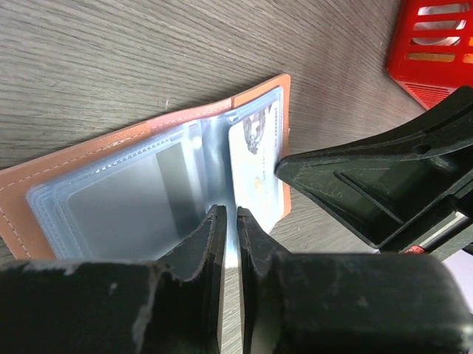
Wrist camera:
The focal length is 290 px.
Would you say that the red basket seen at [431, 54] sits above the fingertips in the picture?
Yes.

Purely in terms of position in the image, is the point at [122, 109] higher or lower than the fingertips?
In the image, the point at [122, 109] appears higher than the fingertips.

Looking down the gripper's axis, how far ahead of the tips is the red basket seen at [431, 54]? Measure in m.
0.189 m forward.

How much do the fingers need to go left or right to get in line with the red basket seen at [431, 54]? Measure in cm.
Roughly 19.4 cm to the right for the red basket seen at [431, 54].

